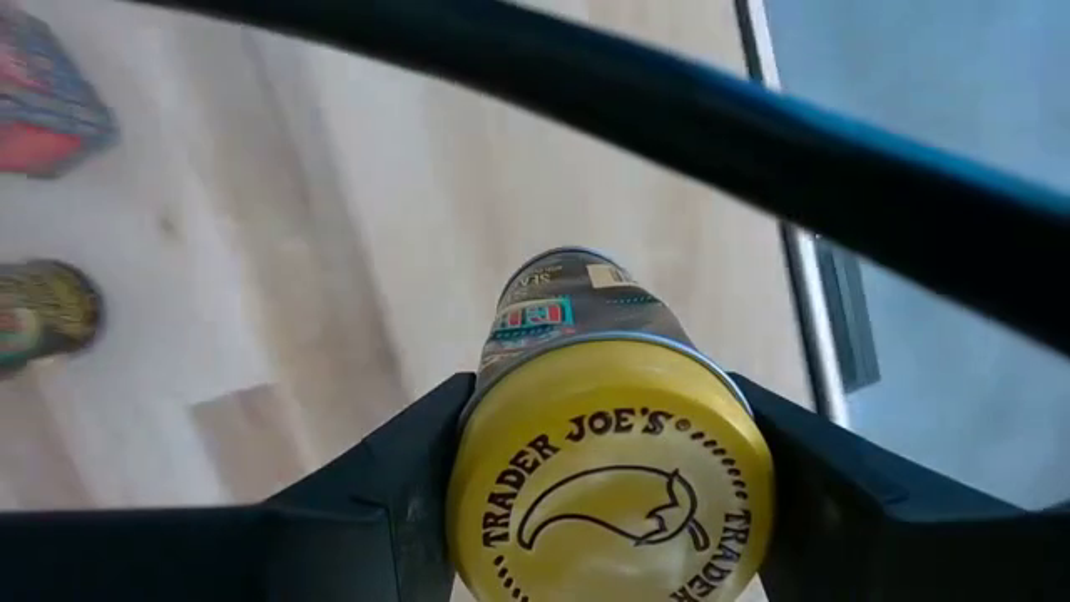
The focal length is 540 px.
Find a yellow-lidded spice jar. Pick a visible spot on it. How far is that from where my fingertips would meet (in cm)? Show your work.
Where the fingertips would meet: at (594, 397), depth ≈ 10.9 cm
Yellow-lidded spice jar: at (611, 452), depth ≈ 7.7 cm
Ahead = object depth - fingertip depth = 7.7 - 10.9 = -3.2 cm
Right of the fingertips ≈ -0.1 cm
Down from the fingertips ≈ 0.2 cm
Straight-line distance = √(ahead² + right² + down²) = √((-3.2)² + (-0.1)² + 0.2²) = 3.2 cm
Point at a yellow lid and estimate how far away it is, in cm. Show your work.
Pixel: (489, 460)
Edge pixels: (453, 471), (771, 471)
Size in the image = 771 - 453 = 318 px
Actual size ≈ 4.5 cm
Depth = focal length · actual size / size in the image = 540 · 4.5 / 318 = 7.6 cm
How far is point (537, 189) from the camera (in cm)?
25.1
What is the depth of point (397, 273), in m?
0.247
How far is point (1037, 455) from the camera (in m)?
1.303
